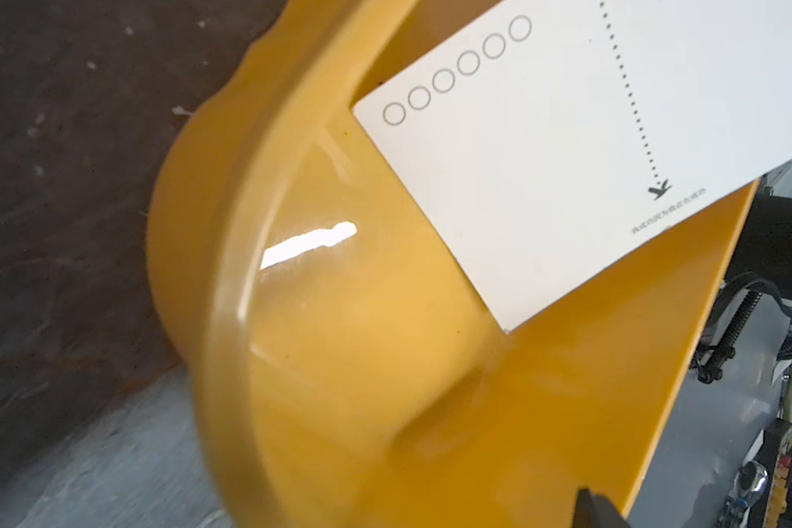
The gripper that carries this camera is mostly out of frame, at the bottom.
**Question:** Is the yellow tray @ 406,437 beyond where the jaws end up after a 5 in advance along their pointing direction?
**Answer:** nope

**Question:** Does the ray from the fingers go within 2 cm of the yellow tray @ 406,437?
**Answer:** nope

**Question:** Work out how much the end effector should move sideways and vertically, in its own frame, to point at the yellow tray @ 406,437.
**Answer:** 0.3 in to the left, 1.7 in down

